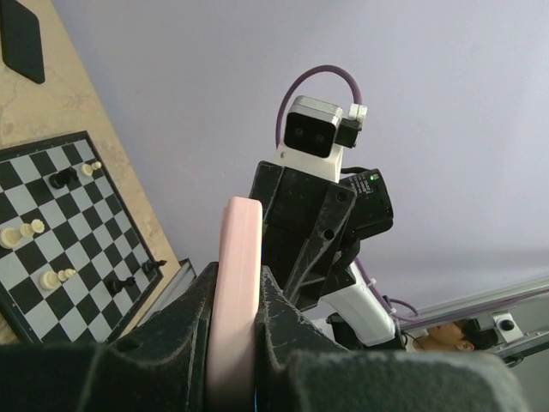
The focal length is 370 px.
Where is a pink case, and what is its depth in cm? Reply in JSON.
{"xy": [231, 339], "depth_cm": 9.3}
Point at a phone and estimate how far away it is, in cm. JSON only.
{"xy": [21, 47], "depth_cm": 60.4}
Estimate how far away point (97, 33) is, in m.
0.771
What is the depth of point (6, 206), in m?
0.460
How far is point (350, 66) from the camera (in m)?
0.731
